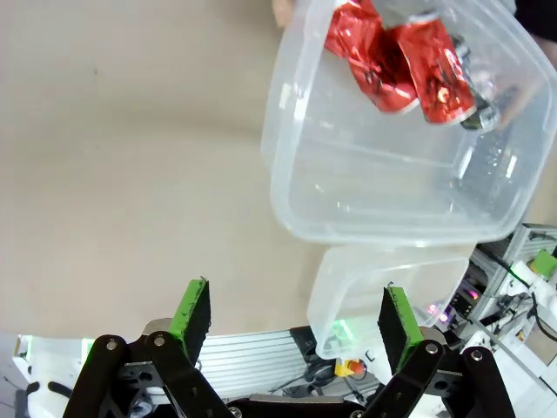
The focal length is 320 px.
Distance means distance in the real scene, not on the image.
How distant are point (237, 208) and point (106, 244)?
19.2cm

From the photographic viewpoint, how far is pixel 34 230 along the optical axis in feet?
1.10

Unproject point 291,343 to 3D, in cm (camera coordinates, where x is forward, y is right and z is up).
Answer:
(88.0, 4.0, -38.4)

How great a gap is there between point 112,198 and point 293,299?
363mm

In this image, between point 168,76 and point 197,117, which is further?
point 197,117

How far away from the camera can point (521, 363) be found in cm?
117.3

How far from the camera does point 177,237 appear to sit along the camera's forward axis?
42.5 centimetres

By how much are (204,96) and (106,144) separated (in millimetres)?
131

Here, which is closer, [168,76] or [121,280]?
[168,76]

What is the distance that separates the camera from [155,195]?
38.4 cm

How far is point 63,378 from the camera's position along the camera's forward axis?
452mm

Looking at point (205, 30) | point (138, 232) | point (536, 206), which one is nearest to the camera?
point (205, 30)

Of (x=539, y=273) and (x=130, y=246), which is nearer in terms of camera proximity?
(x=130, y=246)

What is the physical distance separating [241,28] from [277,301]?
0.45m

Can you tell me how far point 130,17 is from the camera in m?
0.27

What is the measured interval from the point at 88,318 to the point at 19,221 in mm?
197

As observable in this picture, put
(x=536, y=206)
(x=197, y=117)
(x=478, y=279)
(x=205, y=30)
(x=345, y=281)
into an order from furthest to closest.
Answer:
(x=478, y=279)
(x=536, y=206)
(x=345, y=281)
(x=197, y=117)
(x=205, y=30)

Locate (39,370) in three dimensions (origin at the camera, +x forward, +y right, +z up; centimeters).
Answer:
(43.6, -47.2, -31.0)

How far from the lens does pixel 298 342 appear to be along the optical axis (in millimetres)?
815

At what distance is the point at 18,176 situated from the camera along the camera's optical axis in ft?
0.98

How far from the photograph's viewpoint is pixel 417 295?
0.73 meters

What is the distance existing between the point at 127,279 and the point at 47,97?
0.28 m

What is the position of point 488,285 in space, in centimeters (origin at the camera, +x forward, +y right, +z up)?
(143.1, 115.3, -39.3)
